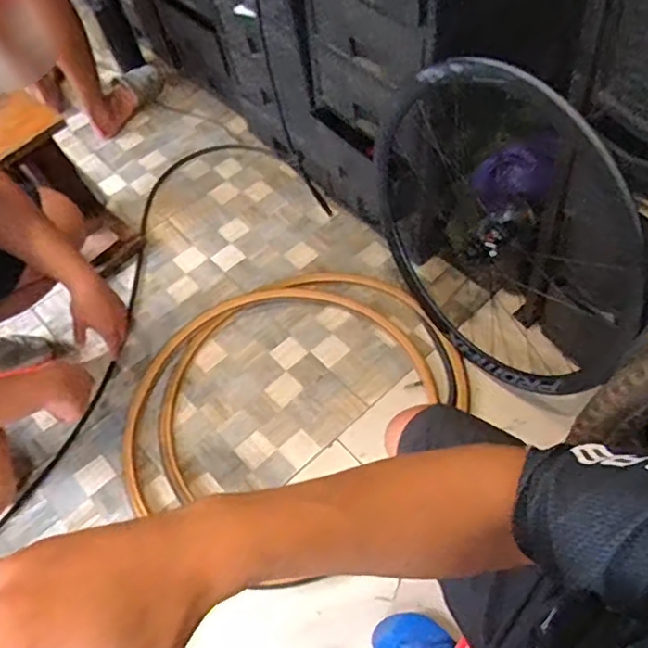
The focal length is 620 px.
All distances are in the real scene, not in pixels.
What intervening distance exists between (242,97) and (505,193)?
832 millimetres

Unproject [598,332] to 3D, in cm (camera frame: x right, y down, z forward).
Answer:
(52.0, 1.6, 113.0)

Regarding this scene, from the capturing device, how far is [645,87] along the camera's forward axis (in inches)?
29.67

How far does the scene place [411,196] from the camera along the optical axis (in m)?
1.306

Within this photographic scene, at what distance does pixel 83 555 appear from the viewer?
0.273m

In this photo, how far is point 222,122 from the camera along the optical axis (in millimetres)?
1902

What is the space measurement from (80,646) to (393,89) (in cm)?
112.7

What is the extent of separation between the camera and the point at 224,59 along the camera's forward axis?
5.454 ft

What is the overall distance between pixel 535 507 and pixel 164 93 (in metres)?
1.953

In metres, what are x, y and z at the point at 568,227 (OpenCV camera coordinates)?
(0.407, -0.160, 0.996)

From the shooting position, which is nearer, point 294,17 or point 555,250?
point 555,250

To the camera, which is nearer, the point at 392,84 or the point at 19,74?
the point at 392,84

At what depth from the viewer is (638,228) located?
0.847 meters

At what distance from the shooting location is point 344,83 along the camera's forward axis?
131.2cm

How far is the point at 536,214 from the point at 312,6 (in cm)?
60.8

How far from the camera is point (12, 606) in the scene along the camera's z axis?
9.90 inches

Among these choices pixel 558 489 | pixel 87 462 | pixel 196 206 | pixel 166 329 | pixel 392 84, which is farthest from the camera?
pixel 196 206

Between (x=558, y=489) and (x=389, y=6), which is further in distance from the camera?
(x=389, y=6)

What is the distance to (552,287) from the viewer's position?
3.743 feet

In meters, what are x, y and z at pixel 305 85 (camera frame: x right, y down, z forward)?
(-0.038, -0.533, 1.406)

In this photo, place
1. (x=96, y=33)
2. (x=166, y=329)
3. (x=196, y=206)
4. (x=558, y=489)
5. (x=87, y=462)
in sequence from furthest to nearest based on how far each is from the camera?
(x=96, y=33) > (x=196, y=206) > (x=166, y=329) > (x=87, y=462) > (x=558, y=489)

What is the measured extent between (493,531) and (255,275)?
4.129 feet

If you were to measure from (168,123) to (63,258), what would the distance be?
0.990 m
